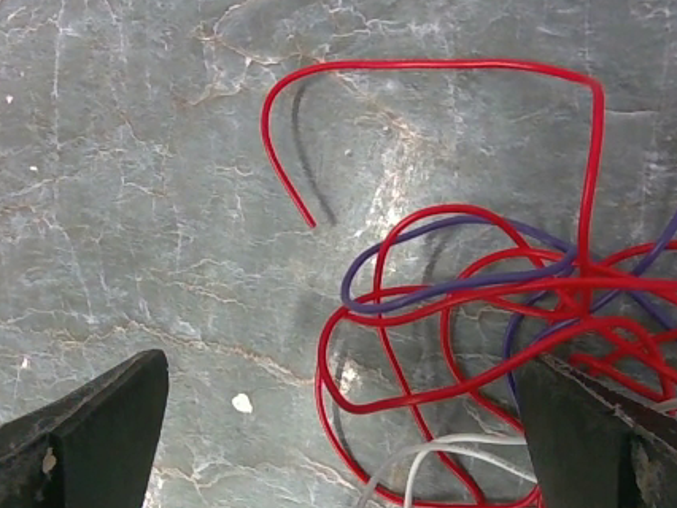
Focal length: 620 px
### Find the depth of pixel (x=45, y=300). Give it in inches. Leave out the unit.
8.8

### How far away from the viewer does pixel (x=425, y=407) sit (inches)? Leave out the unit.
6.5

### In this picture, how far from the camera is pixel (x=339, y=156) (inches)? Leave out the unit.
6.6

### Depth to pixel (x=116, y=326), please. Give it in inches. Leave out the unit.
8.3

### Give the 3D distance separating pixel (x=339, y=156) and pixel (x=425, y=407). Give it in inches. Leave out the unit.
2.8

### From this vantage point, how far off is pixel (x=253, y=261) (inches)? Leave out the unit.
7.2

